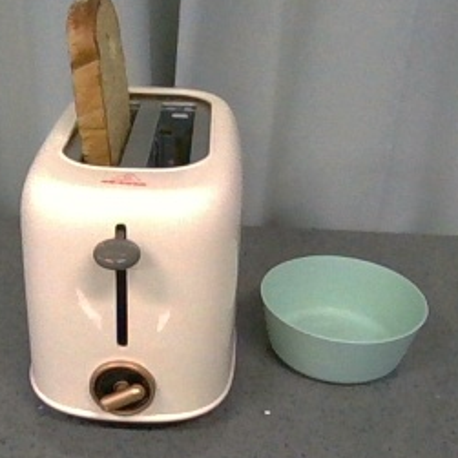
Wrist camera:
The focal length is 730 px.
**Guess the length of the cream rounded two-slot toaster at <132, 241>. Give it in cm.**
around 19.0cm

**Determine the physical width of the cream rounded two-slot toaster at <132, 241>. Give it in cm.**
roughly 12.0cm

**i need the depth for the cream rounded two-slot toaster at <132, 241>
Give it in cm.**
Close to 37.8cm.

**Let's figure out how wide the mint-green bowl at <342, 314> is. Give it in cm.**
11.2cm, roughly.

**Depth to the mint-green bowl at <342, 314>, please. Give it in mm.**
That's 573mm.

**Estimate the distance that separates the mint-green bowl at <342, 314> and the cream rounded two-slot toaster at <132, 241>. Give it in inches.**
About 10.0in, straight-line.

